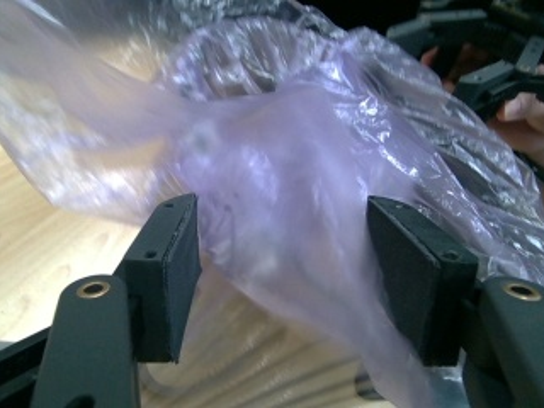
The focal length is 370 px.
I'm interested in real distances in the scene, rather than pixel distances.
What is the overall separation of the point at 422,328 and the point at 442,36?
253 millimetres

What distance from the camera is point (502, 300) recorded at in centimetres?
6.7

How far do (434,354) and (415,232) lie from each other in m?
0.03

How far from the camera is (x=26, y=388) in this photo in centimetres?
5.8

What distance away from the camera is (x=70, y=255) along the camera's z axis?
12.95 inches

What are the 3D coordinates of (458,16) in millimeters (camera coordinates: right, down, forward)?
(128, -130, 261)

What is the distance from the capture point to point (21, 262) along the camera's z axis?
1.002 ft

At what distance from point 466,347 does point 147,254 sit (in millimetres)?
65

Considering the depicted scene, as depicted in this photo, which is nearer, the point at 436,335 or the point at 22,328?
the point at 436,335

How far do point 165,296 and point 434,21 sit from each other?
270mm

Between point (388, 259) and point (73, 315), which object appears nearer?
point (73, 315)

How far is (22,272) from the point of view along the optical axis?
30.1 centimetres

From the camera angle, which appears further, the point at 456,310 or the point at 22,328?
the point at 22,328

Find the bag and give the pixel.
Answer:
[289,170]

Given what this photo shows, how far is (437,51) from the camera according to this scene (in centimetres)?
29.8

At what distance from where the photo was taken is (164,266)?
7.1 cm

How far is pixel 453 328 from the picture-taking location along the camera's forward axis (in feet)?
0.26

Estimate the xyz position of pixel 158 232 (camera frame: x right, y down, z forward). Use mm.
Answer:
(-25, 6, 81)
